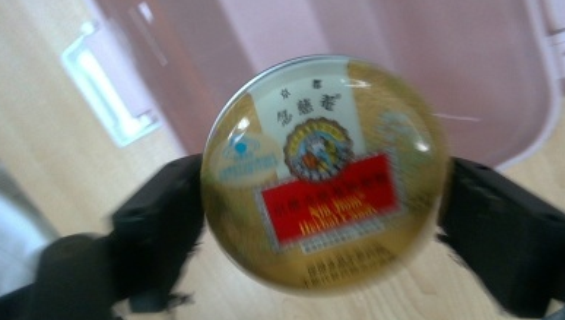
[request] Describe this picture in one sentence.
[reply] A black gripper holds a round gold tin with a red label above a pink plastic container on a light wooden surface.
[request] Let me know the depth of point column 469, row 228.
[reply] approx. 3.2 inches
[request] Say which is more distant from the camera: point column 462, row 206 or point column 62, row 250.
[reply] point column 462, row 206
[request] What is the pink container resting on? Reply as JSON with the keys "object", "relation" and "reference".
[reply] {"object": "pink container", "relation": "on", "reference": "light wooden surface"}
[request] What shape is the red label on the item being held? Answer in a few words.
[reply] Roughly a rectangle
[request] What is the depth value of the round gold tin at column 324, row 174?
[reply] approx. 3.2 inches
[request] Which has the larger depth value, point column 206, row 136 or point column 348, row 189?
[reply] point column 206, row 136
